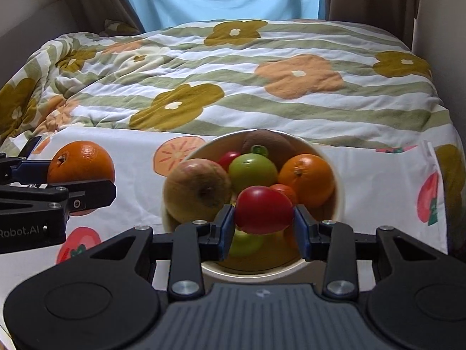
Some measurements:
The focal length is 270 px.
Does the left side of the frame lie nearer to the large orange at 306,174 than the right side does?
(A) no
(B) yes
(A)
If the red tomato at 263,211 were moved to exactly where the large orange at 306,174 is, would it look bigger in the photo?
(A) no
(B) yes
(A)
